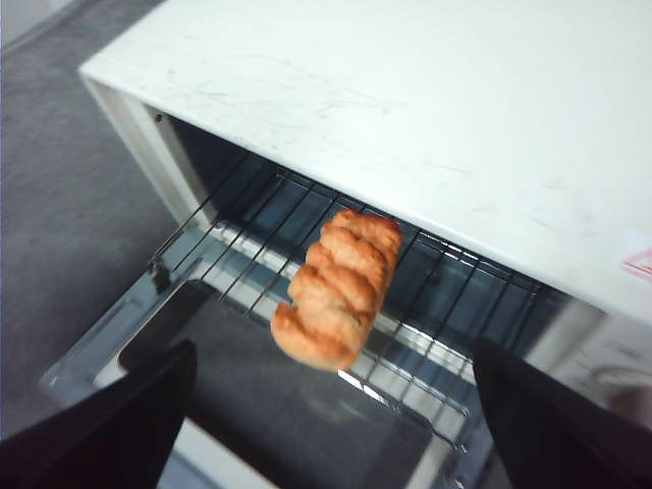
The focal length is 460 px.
The camera sees the bread at (x=341, y=285) at a depth of 25.7 centimetres.
Measured from the camera, the closer of the spot at pixel (x=531, y=432) and the spot at pixel (x=510, y=197) is the spot at pixel (x=531, y=432).
The depth of the spot at pixel (x=154, y=257) exceeds that of the spot at pixel (x=297, y=426) by 7.4 centimetres.
In camera coordinates, the spot at pixel (x=349, y=149) has a depth of 20.8 centimetres.
When the spot at pixel (x=297, y=440) and the spot at pixel (x=490, y=128) are compared by camera distance, the farther is the spot at pixel (x=297, y=440).
Measured in 3D, the distance from the bread at (x=341, y=285) to the spot at pixel (x=154, y=257) is 23.1 centimetres.
Going straight from the spot at pixel (x=490, y=128) to the spot at pixel (x=297, y=440) covers 25.5 centimetres.
A straight line from the spot at pixel (x=531, y=432) to the spot at pixel (x=297, y=426) would be 27.7 centimetres long.
